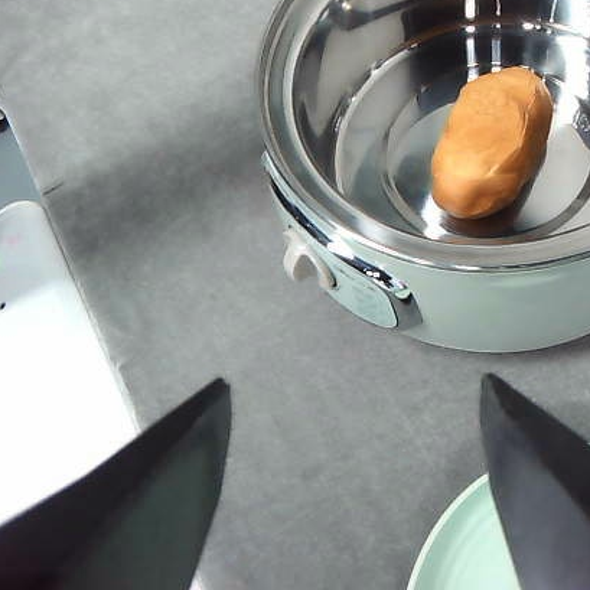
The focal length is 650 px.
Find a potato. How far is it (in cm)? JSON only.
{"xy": [489, 150], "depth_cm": 33.8}
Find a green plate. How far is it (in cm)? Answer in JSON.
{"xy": [463, 554], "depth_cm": 34.2}
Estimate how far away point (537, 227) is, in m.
0.380
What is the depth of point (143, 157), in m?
0.511
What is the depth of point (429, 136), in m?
0.428
